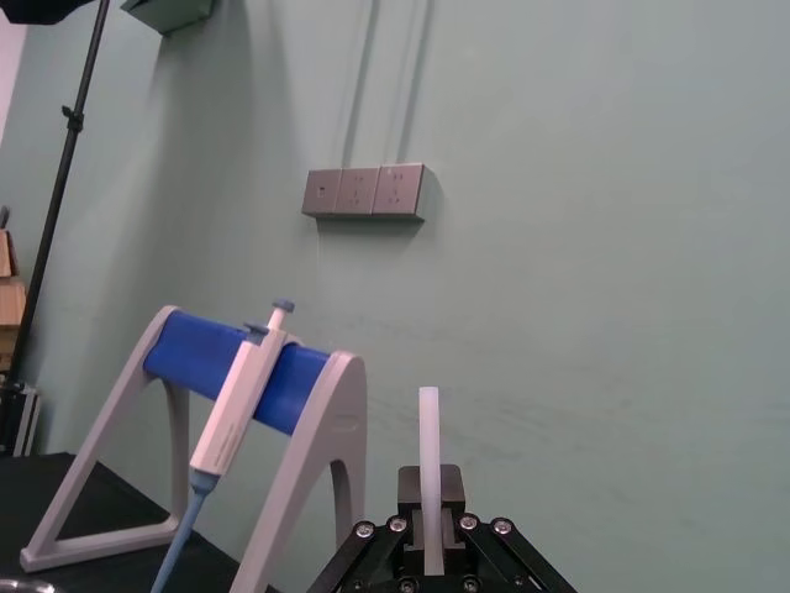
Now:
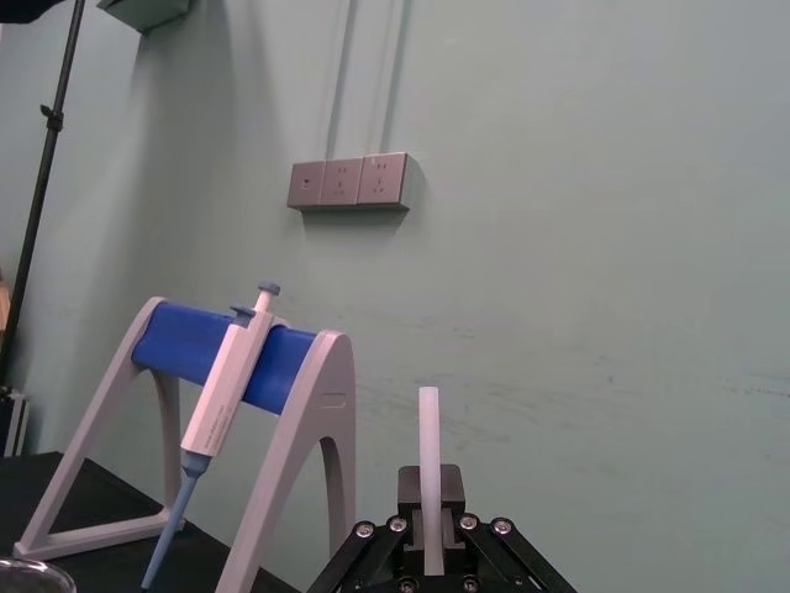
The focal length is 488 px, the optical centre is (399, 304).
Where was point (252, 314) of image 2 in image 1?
[265, 332]
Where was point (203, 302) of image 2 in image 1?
[215, 305]
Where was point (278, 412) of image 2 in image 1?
[289, 432]
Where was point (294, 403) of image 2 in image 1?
[306, 424]
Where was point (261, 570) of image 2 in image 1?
[269, 587]
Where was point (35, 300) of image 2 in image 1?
[50, 297]
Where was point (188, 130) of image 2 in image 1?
[205, 133]
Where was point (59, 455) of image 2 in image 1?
[70, 457]
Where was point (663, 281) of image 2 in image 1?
[682, 303]
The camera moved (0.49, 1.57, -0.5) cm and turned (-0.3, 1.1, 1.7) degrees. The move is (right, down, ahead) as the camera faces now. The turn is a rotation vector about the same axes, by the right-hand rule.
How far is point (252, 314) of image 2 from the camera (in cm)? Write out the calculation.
In image 1: (265, 332)
Lens distortion: small
With the camera's turn undone = (265, 332) rotated by (0.3, -1.1, -1.7) degrees = (256, 334)
Disparity in y = 334 − 314 = 20 px
Pixels from centre = 334 − 304 = 30 px
Depth = (focal length × move down − pixels from centre × move ahead) / disparity = (488 × 1.57 − 30 × (-0.5)) / 20 = (766.16 − (-15)) / 20 = 781.16 / 20 = 39.1 cm
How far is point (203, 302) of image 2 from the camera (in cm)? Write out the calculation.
In image 1: (215, 305)
Lens distortion: small
With the camera's turn undone = (215, 305) rotated by (0.3, -1.1, -1.7) degrees = (204, 308)
Disparity in y = 308 − 302 = 6 px, too small to triangulate
Depth by eye ≈ 110.7 cm
